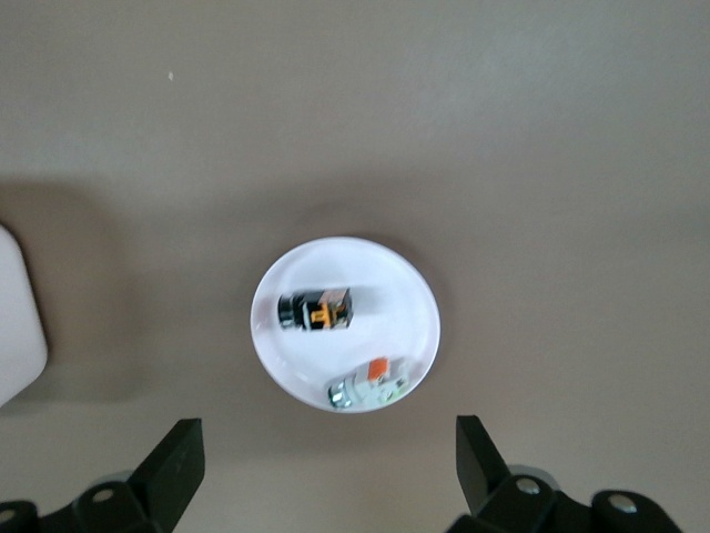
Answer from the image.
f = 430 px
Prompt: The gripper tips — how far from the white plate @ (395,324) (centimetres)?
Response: 26.3 centimetres

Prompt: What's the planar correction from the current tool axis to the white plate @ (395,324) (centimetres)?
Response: right by 5.1 centimetres, then down by 2.6 centimetres

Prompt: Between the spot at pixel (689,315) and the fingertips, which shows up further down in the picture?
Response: the fingertips

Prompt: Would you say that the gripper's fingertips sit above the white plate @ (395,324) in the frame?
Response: no

